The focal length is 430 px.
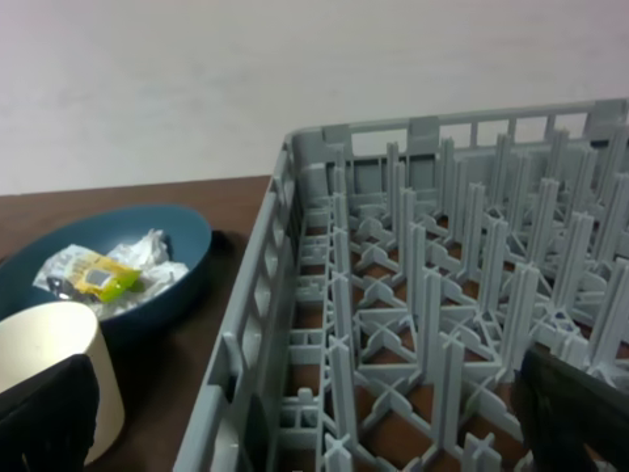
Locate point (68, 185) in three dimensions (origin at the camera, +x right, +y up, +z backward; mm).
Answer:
(-389, 80, -656)

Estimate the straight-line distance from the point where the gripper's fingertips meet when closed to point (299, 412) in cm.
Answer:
18.5

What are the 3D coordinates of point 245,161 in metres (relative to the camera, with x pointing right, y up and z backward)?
(-0.100, 0.107, -0.614)

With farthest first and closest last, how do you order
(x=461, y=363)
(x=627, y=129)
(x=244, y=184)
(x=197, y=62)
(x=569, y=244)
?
(x=244, y=184) > (x=197, y=62) > (x=627, y=129) > (x=569, y=244) > (x=461, y=363)

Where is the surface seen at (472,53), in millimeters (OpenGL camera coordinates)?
(191, 222, -519)

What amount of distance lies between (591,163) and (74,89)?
63.4cm

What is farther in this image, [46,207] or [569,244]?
[46,207]

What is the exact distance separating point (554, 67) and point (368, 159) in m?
0.26

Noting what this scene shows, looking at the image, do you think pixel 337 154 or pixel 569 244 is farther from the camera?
pixel 337 154

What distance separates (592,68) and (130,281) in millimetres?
570

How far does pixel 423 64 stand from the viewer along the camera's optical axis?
0.53 m

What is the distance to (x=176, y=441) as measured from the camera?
270mm

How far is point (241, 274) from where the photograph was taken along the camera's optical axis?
249mm

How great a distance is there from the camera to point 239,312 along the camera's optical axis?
221 millimetres

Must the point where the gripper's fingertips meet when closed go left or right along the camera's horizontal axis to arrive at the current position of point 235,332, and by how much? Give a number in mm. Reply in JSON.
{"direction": "left", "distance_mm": 36}

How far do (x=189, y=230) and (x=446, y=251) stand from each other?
0.25m

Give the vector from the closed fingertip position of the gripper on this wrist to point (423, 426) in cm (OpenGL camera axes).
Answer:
(6.7, -7.7, -15.5)

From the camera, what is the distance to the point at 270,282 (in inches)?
11.56

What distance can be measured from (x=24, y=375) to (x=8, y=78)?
51.3 centimetres

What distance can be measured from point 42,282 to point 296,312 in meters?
0.24

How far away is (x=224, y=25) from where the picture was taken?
1.714 feet

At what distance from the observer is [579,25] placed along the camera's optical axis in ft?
1.63

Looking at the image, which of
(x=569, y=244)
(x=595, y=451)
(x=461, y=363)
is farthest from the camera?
(x=569, y=244)

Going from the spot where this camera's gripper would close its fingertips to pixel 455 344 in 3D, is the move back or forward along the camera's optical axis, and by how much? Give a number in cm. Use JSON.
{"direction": "forward", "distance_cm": 10.4}

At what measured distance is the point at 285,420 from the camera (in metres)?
0.27

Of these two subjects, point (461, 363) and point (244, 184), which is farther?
point (244, 184)

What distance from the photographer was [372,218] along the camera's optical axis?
17.64 inches
